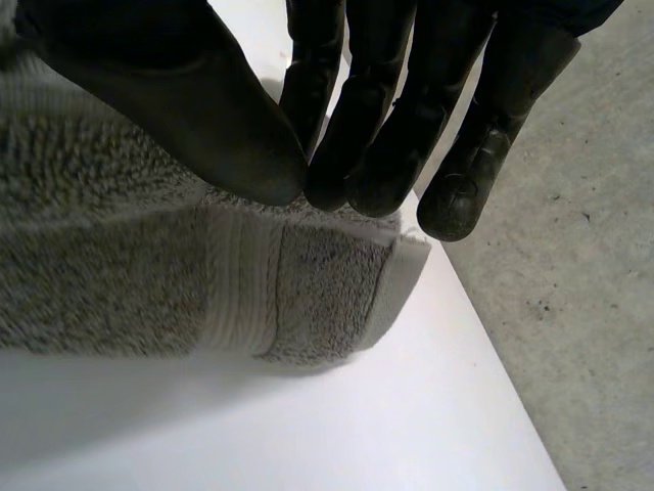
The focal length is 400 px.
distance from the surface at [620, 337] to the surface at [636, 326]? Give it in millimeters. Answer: Around 18 mm.
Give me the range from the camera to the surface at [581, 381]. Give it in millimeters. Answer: It's 449 mm away.
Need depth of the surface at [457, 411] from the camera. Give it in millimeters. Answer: Around 367 mm.
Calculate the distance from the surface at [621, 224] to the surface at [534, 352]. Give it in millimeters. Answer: Just about 175 mm.
